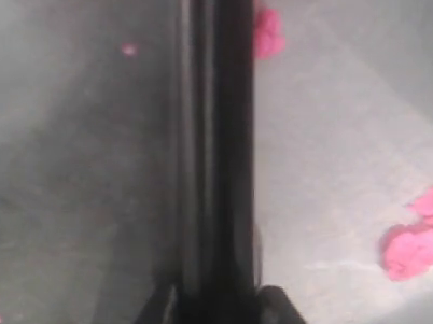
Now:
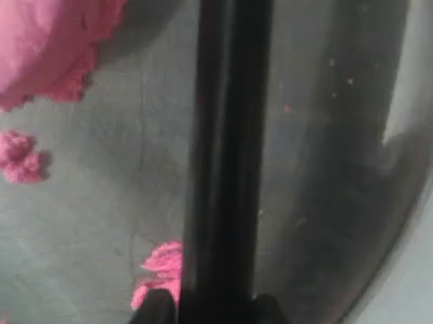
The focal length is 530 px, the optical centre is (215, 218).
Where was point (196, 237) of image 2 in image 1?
moved
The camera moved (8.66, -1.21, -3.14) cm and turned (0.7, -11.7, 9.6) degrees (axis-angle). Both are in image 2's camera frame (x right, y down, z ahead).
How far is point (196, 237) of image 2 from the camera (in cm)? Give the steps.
Same point in image 1: it moved, so can't triangulate
Estimated depth ≈ 10.8 cm
